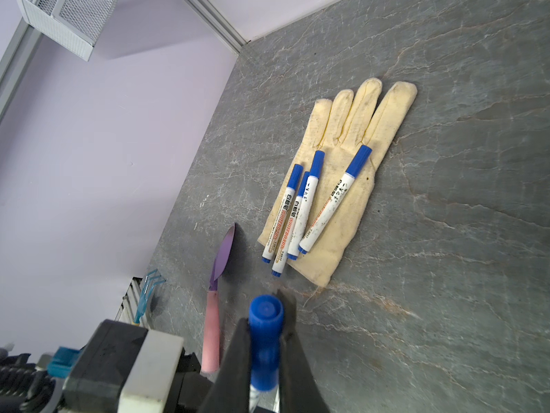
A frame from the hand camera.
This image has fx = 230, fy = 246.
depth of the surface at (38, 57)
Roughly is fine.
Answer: I'd estimate 17 inches.
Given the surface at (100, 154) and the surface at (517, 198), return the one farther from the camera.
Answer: My answer is the surface at (100, 154).
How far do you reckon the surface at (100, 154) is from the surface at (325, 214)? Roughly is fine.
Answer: Straight line: 22 inches.
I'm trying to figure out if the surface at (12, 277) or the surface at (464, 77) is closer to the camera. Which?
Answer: Looks like the surface at (464, 77).
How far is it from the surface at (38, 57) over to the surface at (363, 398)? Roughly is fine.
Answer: approx 30 inches
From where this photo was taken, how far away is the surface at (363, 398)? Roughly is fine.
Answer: Roughly 9 inches.
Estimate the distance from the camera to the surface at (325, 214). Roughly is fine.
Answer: Its depth is about 11 inches.
